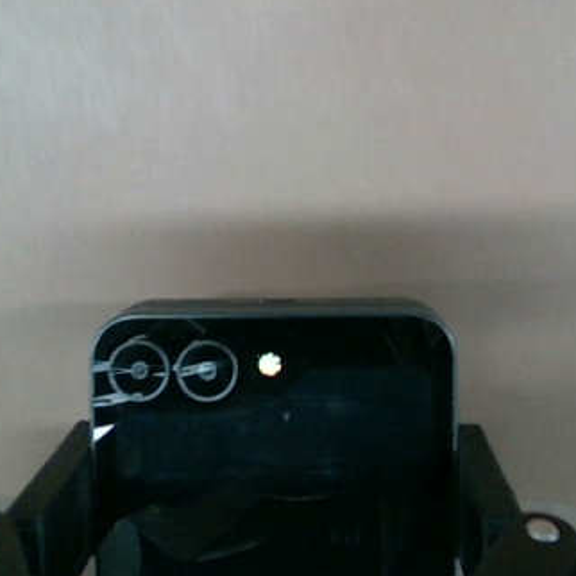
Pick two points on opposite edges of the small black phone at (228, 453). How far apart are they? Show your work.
Real size ≈ 7.0 cm
Edge pixels: (95, 453), (455, 453)
Size in pixels = 455 − 95 = 360 px
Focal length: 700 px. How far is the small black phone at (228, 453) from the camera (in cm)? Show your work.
Distance = focal length × real size ÷ size in pixels = 700 × 7.0 ÷ 360 = 13.6 cm
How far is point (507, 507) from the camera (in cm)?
11.8
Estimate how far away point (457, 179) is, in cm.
18.6
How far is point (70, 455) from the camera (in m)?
0.137
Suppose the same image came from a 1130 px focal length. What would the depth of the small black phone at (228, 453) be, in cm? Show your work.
Distance = focal length × real size ÷ size in pixels = 1130 × 7.0 ÷ 360 = 22.0 cm
